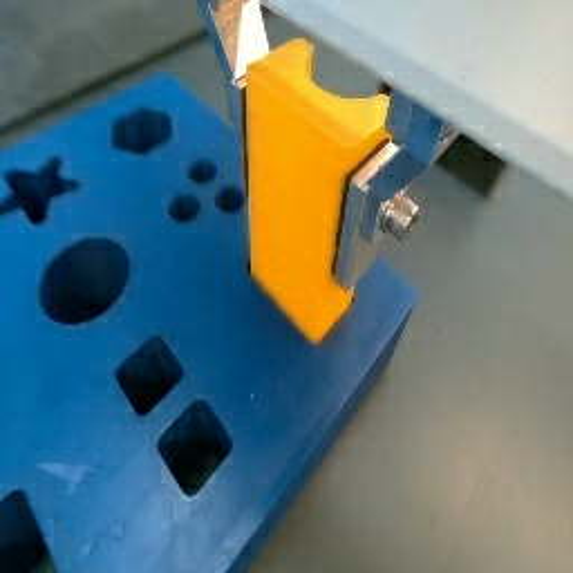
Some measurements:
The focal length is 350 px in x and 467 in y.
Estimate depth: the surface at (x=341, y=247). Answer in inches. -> Around 4.8 in.
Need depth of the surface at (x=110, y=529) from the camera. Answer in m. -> Around 0.124 m.
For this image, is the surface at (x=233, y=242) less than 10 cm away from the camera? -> No.
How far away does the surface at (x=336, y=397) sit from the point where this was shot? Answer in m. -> Around 0.154 m.
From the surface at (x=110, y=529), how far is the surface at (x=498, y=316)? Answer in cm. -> Around 24.7 cm.
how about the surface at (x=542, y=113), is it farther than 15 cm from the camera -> No.
